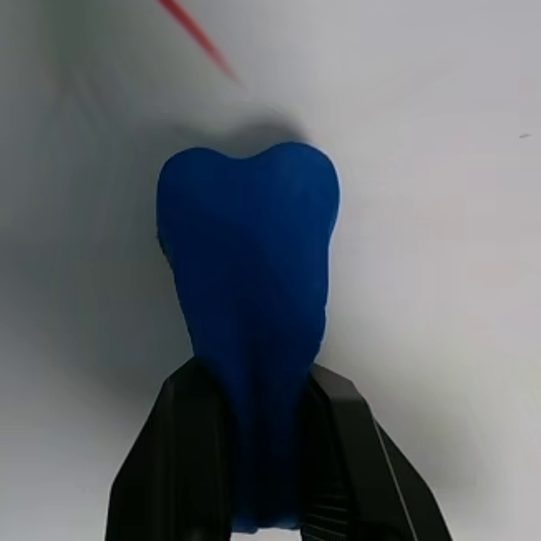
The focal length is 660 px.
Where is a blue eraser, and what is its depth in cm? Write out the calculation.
Location: (244, 223)
Endpoints: (245, 158), (266, 526)
Size in the image = √((266 - 245)² + (526 - 158)²) = 369 px
Physical size ≈ 6.7 cm
Distance = focal length × physical size / size in the image = 660 × 6.7 / 369 = 12.0 cm
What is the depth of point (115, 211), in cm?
14.4
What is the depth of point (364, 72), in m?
0.132
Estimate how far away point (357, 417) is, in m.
0.107
